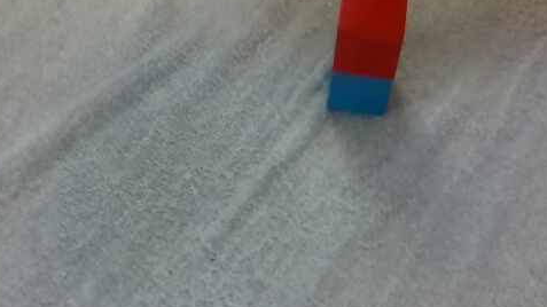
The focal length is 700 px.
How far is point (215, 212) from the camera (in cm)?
42.1
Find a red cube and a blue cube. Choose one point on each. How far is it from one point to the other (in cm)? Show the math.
Red cube: at (373, 28), depth ≈ 40.7 cm
Blue cube: at (359, 92), depth ≈ 44.7 cm
Gap in the image plane ≈ 2.9 cm
Depth gap = 44.7 - 40.7 = 4.0 cm
Distance = √(gap in the image plane² + depth gap²) = √(2.9² + 4.0²) = 4.9 cm
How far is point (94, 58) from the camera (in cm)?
48.0
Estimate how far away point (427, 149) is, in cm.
44.7
